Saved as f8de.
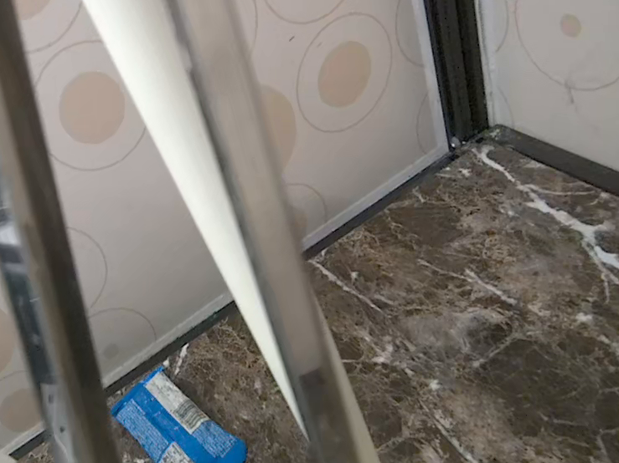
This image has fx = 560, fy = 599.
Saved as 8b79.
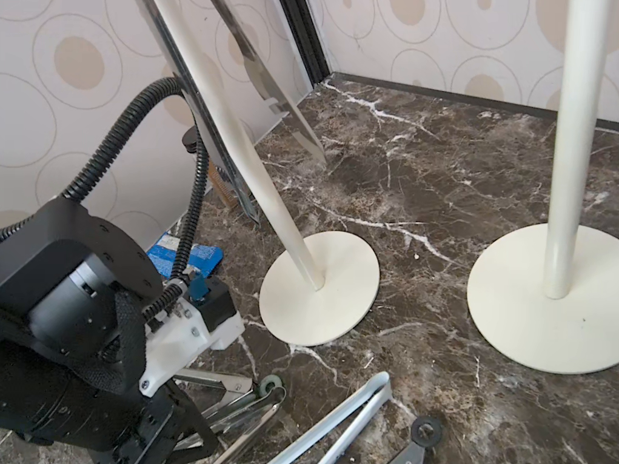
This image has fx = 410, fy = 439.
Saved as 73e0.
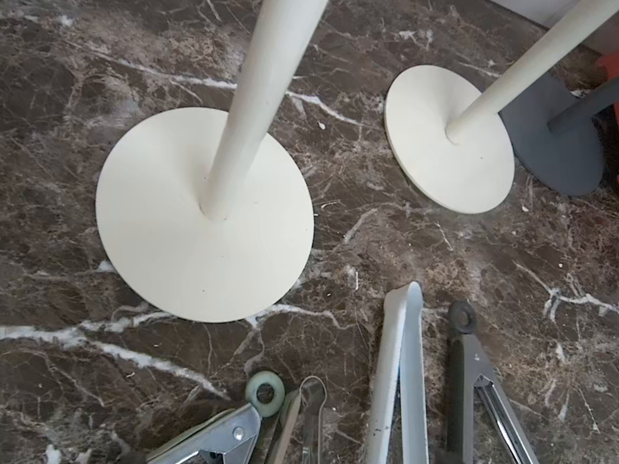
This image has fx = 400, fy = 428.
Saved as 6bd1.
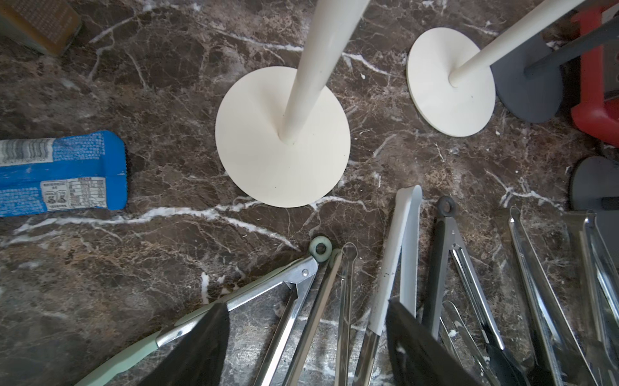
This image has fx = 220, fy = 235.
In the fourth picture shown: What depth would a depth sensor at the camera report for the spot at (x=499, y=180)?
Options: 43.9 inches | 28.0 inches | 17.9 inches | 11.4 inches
11.4 inches
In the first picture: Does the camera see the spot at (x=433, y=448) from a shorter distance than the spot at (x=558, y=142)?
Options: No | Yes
Yes
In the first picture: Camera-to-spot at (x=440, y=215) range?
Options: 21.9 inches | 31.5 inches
21.9 inches
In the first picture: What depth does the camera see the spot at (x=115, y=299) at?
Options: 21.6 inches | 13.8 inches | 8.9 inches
21.6 inches
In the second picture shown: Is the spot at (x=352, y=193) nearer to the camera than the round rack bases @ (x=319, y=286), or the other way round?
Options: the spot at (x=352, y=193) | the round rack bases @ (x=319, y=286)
the round rack bases @ (x=319, y=286)
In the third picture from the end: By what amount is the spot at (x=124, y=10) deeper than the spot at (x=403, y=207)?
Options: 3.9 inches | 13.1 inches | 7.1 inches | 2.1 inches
3.9 inches
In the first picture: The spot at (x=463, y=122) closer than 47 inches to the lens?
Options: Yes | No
Yes
